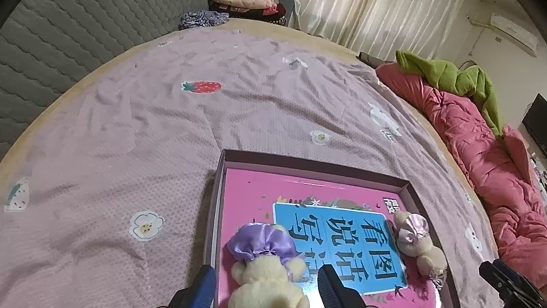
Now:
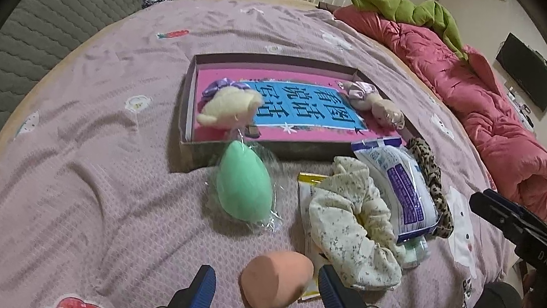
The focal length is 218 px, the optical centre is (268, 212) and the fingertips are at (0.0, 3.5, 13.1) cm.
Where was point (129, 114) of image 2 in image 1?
[135, 243]
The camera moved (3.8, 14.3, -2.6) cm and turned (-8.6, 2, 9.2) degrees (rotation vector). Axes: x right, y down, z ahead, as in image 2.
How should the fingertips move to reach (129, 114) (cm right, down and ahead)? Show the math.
In image 1: (135, 243)
Lens distortion: too large to triangulate
Depth ≈ 20.6 cm
Right of the camera ≈ -16.9 cm
Down from the camera ≈ -12.0 cm
From the fingertips = (right, down, depth) - fingertips = (-16.9, -12.0, 20.6) - (0.0, 3.5, 13.1) = (-16.9, -15.5, 7.5) cm
Between the fingers? no
